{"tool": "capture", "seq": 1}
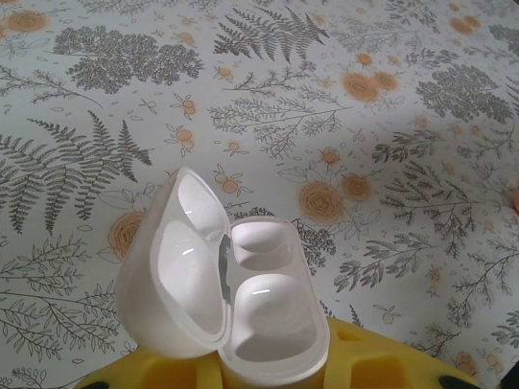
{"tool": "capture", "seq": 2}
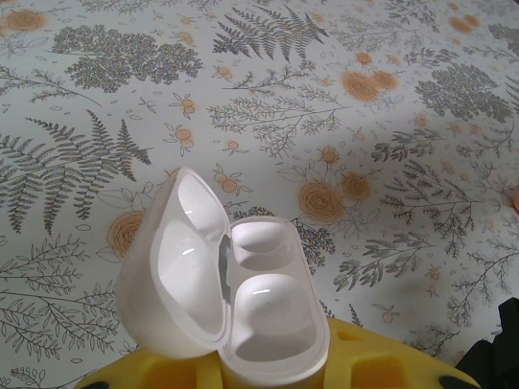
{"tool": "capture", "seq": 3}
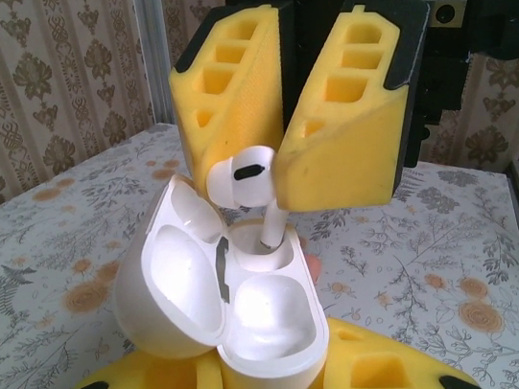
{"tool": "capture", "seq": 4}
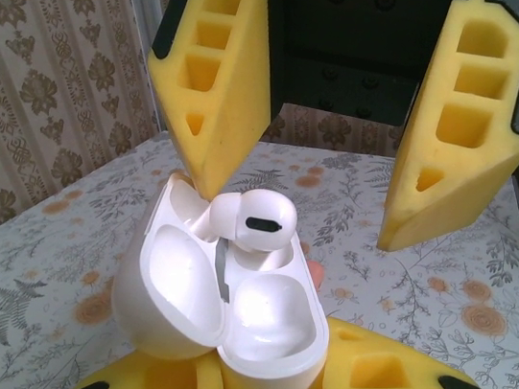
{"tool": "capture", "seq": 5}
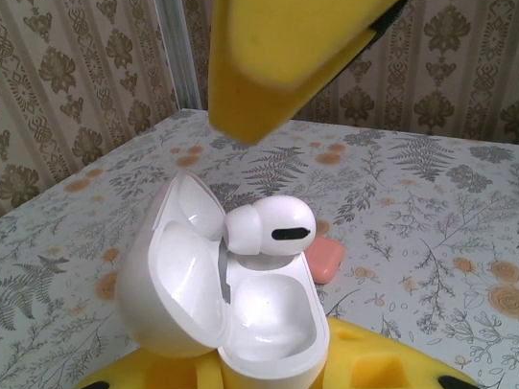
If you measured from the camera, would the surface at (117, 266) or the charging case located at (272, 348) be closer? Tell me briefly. Should be the charging case located at (272, 348).
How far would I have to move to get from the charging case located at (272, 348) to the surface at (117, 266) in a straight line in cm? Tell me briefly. Roughly 40.3cm in a straight line.
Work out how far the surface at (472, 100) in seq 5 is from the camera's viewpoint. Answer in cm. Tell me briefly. It's roughly 63.5cm from the lens.
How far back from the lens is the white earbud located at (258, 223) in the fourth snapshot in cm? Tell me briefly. 8.8cm from the camera.
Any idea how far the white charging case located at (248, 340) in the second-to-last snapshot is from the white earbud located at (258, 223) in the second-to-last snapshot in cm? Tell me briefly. Best guess: 2.7cm.
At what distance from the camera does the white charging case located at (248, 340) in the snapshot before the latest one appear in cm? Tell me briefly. Its depth is about 7.0cm.
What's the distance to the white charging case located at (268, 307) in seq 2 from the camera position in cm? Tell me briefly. The depth is 7.8cm.
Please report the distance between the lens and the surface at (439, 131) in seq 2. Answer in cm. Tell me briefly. The surface at (439, 131) in seq 2 sits about 41.0cm away.
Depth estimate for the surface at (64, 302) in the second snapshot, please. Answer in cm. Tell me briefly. That's 22.5cm.
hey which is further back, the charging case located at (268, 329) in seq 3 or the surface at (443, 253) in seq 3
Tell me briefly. I'd go with the surface at (443, 253) in seq 3.
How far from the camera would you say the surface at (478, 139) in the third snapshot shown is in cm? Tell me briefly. About 65.8cm from the camera.
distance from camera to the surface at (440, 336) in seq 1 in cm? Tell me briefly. About 27.5cm.
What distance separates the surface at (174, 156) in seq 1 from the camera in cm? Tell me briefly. Approximately 30.3cm.
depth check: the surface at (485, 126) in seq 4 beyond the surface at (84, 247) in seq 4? no
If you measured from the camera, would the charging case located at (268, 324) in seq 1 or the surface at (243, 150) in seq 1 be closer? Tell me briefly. Pretty sure it's the charging case located at (268, 324) in seq 1.
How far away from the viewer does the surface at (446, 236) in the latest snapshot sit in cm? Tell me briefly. About 42.3cm from the camera.
